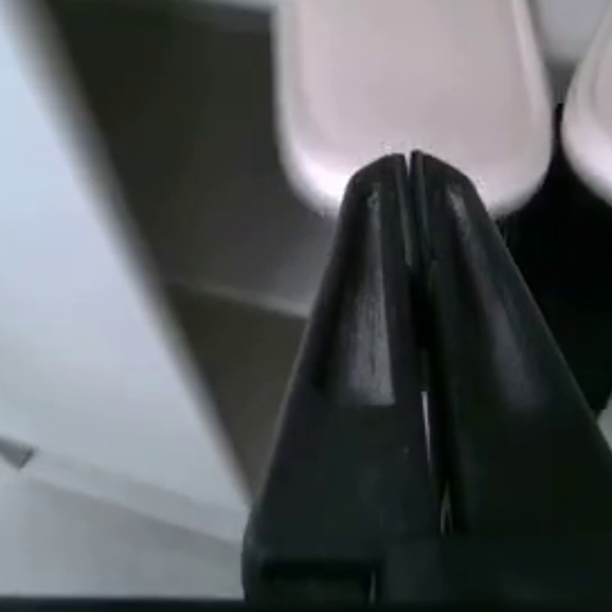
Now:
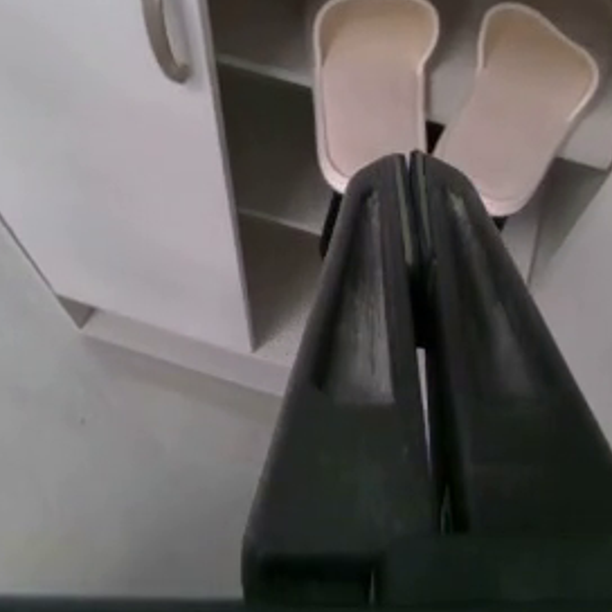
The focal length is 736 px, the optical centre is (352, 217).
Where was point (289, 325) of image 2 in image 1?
hidden
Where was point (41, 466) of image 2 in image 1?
out of view
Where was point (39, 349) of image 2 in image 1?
out of view
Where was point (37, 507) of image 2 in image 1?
out of view
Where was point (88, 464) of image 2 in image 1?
out of view
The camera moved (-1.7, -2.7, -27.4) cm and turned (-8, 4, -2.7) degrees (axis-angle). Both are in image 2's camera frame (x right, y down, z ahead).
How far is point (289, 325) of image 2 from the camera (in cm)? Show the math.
Match in image 1: hidden, so can't triangulate
Depth ≈ 91.2 cm
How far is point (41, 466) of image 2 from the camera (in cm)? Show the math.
Match in image 1: out of view, so can't triangulate
Depth ≈ 95.3 cm
